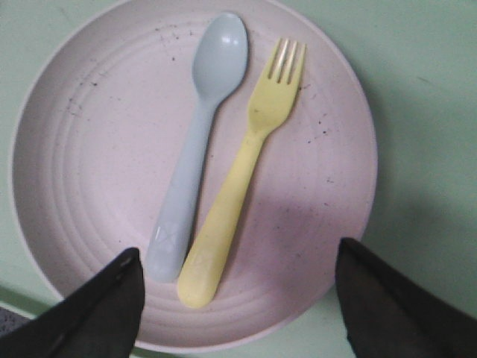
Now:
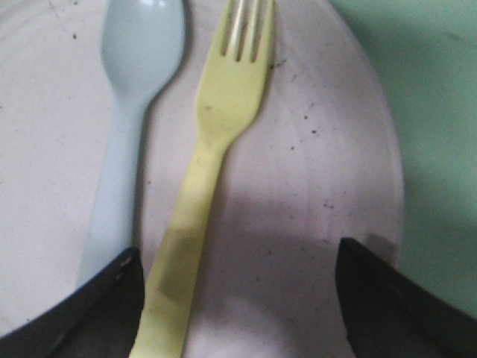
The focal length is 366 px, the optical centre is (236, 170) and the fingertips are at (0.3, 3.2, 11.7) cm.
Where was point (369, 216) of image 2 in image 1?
[356, 188]
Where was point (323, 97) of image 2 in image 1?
[332, 110]
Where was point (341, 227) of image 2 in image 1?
[337, 195]
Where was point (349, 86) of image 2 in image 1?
[349, 104]
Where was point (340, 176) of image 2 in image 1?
[339, 161]
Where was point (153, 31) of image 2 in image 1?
[227, 59]
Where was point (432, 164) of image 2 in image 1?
[403, 163]
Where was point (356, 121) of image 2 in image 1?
[352, 126]
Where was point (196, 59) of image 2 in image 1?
[250, 80]
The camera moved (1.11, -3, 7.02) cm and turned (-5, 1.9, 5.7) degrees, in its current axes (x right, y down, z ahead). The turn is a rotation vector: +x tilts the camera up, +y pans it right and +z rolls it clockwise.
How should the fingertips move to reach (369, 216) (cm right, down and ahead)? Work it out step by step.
In image 1: (356, 188)
Lens distortion: small
Without the rotation = (356, 188) rotated by (5, -1.9, -5.7) degrees = (342, 145)
Shift in y = 145 - 216 = -71 px
Pixels from centre = 145 - 170 = -25 px
Depth = (focal length * move down - pixels from centre * move ahead) / shift = (366 * (-3) - (-25) * 7.02) / (-71) = (-1098 - (-175.5)) / (-71) = -922.5 / (-71) = 13.0 cm
Right of the camera = (x - centre x) * depth / focal length = (369 - 236) * 13.0 / 366 = 4.7 cm
Down from the camera = (y - centre y) * depth / focal length = (216 - 170) * 13.0 / 366 = 1.6 cm
Offset = (right, down, depth) - fingertips = (4.7, 1.6, 13.0) - (0.3, 3.2, 11.7) = (4.4, -1.6, 1.3) cm
Is that point where the fingertips would close? no
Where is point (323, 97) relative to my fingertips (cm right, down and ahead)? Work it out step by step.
In image 1: (332, 110)
Lens distortion: small
Without the rotation = (332, 110) rotated by (5, -1.9, -5.7) degrees = (313, 68)
Shift in y = 68 - 97 = -29 px
Pixels from centre = 68 - 170 = -102 px
Depth = (focal length * move down - pixels from centre * move ahead) / shift = (366 * (-3) - (-102) * 7.02) / (-29) = (-1098 - (-716.04)) / (-29) = -381.96 / (-29) = 13.2 cm
Right of the camera = (x - centre x) * depth / focal length = (323 - 236) * 13.2 / 366 = 3.1 cm
Down from the camera = (y - centre y) * depth / focal length = (97 - 170) * 13.2 / 366 = -2.6 cm
Offset = (right, down, depth) - fingertips = (3.1, -2.6, 13.2) - (0.3, 3.2, 11.7) = (2.8, -5.8, 1.5) cm
Is that point where the fingertips would close? no
